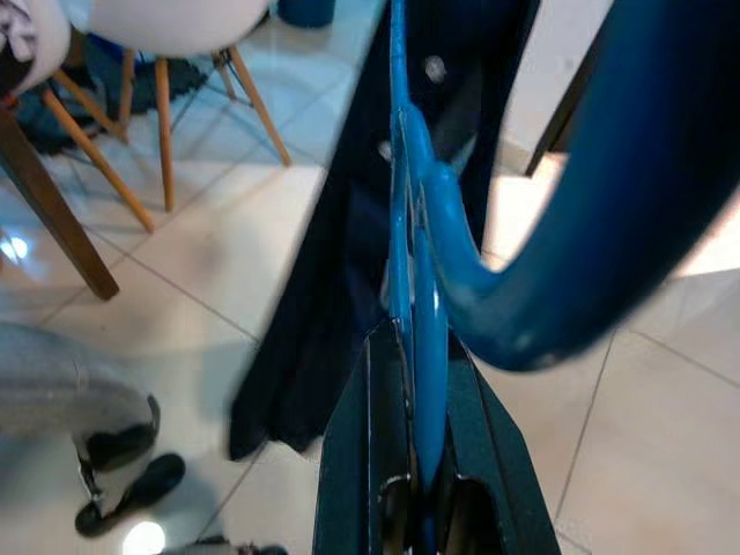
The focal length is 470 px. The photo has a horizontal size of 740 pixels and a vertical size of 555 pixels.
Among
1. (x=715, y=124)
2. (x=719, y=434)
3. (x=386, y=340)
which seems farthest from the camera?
(x=719, y=434)

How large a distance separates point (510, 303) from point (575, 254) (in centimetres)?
1.0

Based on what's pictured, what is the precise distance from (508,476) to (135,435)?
2.442 ft

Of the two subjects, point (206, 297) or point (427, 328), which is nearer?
point (427, 328)

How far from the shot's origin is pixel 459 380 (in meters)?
0.07

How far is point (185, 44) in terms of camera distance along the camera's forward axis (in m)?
0.94

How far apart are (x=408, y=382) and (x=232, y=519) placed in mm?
864

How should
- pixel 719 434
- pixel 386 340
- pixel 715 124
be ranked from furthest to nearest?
pixel 719 434, pixel 386 340, pixel 715 124

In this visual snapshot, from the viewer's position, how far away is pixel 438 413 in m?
0.07

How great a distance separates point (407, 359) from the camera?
8.1 centimetres

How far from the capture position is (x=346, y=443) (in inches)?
2.78

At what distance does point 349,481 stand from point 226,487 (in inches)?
34.46

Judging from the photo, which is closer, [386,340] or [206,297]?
[386,340]

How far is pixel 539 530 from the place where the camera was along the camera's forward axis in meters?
0.06

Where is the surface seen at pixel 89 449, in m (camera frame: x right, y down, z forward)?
(-0.401, 0.256, 0.655)

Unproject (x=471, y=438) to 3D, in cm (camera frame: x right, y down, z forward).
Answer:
(1.4, 2.5, 6.7)

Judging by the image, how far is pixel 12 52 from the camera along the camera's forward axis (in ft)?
2.48

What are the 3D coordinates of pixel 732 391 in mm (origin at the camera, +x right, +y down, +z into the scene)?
(732, 248, 938)

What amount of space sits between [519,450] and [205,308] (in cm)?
105.1

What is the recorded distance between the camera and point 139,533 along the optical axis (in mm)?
767

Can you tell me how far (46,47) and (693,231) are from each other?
103.0 centimetres

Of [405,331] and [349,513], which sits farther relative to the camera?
[405,331]

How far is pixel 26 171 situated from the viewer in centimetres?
77.0
